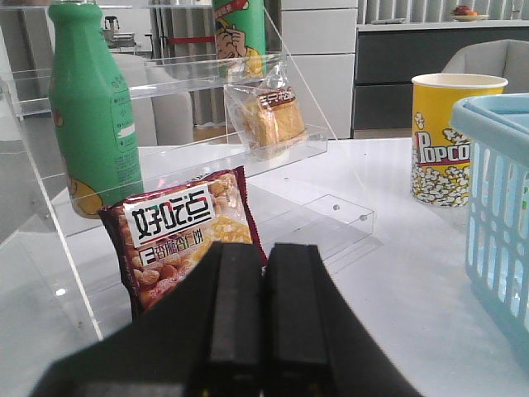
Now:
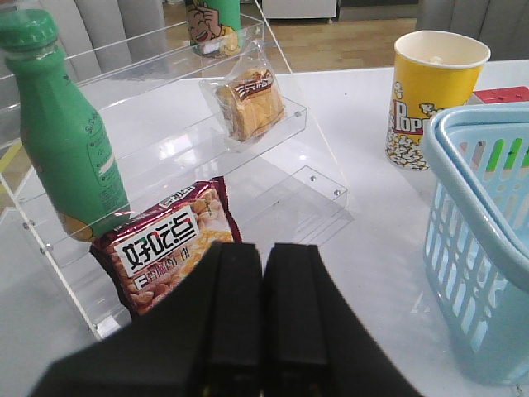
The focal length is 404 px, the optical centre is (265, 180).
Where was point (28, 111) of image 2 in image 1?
[60, 54]
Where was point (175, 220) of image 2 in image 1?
[191, 196]
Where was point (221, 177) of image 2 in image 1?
[241, 167]
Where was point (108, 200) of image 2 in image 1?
[123, 170]
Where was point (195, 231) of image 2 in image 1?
[211, 214]
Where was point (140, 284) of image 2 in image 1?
[146, 259]
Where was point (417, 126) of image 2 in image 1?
[442, 155]
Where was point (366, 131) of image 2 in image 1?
[389, 179]
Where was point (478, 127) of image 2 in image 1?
[507, 115]
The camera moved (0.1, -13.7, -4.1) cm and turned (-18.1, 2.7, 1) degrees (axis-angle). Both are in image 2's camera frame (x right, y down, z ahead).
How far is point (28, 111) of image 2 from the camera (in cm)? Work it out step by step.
In image 1: (60, 54)
Lens distortion: small
Without the rotation = (60, 54) rotated by (18.1, -2.7, -1) degrees = (-7, -109)
Parallax in y = -109 - 111 = -220 px
Pixels from centre = -109 - 180 = -289 px
Depth = (focal length * move down - pixels from centre * move ahead) / parallax = (404 * (-13.7) - (-289) * (-4.1)) / (-220) = (-5534.8 - 1184.9) / (-220) = -6719.7 / (-220) = 30.5 cm
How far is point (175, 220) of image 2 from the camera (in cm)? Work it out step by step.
In image 1: (191, 196)
Lens distortion: small
Without the rotation = (191, 196) rotated by (18.1, -2.7, -1) degrees = (167, 66)
Parallax in y = 66 - 220 = -154 px
Pixels from centre = 66 - 180 = -114 px
Depth = (focal length * move down - pixels from centre * move ahead) / parallax = (404 * (-13.7) - (-114) * (-4.1)) / (-154) = (-5534.8 - 467.4) / (-154) = -6002.2 / (-154) = 39.0 cm
